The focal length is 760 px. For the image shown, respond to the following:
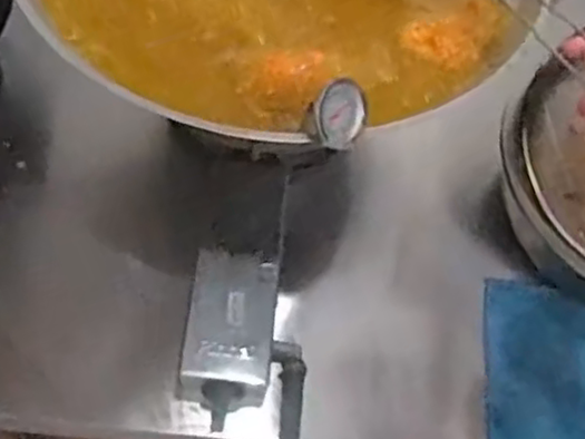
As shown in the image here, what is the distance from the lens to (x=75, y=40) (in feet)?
2.071

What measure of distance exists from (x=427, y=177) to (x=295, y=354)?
0.456 metres

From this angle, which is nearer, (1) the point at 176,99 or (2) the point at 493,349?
(1) the point at 176,99

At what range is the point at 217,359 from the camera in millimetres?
706

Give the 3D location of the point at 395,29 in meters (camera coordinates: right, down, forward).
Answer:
(0.092, -0.171, 0.683)

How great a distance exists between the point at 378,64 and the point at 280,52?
0.086 meters

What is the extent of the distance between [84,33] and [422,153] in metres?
0.590

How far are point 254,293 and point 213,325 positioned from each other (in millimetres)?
52

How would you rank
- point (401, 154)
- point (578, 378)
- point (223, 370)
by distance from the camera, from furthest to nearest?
point (401, 154)
point (578, 378)
point (223, 370)

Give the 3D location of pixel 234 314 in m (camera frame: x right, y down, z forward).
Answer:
(-0.056, 0.092, 0.731)

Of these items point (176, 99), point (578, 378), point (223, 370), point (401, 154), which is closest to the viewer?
point (176, 99)

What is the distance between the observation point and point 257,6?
0.689 m

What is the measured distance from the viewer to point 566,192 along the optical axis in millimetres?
844

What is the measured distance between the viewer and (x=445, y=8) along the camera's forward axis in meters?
0.694

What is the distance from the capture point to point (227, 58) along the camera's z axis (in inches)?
25.87

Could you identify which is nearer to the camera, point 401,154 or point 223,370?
point 223,370

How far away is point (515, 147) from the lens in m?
0.800

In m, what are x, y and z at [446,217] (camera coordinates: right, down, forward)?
(0.225, -0.002, 1.116)

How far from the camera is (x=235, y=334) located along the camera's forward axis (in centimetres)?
71.9

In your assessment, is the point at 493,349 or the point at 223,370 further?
the point at 493,349

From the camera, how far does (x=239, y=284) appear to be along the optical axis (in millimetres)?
748

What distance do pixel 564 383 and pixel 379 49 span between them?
42.2 cm

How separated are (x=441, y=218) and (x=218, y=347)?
51.8cm
